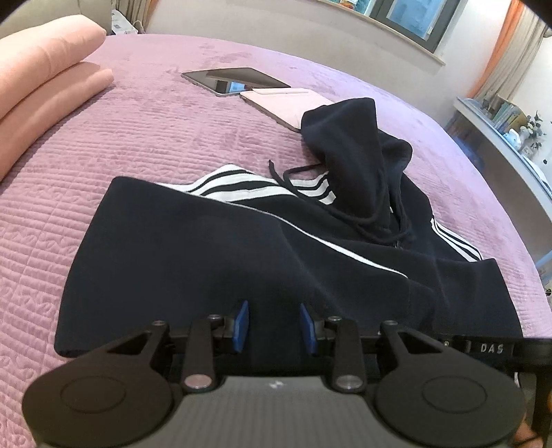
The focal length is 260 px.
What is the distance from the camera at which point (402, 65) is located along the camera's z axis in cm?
143.6

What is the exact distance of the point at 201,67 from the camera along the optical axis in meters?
0.55

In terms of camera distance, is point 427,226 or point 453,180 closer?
point 427,226

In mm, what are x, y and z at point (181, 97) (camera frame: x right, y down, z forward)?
(-194, -276, 410)

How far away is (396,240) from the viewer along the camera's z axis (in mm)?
310

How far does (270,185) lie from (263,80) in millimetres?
457

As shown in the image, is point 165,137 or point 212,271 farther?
point 165,137

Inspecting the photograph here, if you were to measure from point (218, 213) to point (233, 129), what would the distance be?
0.24 m

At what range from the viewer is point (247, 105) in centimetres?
45.0

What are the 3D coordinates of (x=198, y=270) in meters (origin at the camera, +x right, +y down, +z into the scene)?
(-0.058, 0.019, 0.169)

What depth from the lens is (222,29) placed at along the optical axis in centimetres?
125.9

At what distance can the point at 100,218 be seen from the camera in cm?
17.3

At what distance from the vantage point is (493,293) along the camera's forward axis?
0.982ft

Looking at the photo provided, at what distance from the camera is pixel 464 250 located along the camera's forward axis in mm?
370

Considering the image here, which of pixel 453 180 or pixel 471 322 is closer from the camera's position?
pixel 471 322

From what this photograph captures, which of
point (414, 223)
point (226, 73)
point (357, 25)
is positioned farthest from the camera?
point (357, 25)

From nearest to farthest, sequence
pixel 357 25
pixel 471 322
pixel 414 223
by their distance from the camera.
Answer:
pixel 471 322, pixel 414 223, pixel 357 25

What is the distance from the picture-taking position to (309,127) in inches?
13.15

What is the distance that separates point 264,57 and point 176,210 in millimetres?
866

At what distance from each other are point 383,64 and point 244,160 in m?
1.79

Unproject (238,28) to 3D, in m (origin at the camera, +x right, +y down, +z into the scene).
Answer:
(-0.302, -1.425, 1.264)

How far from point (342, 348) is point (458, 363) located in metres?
0.04

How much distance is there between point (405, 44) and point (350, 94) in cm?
127.9
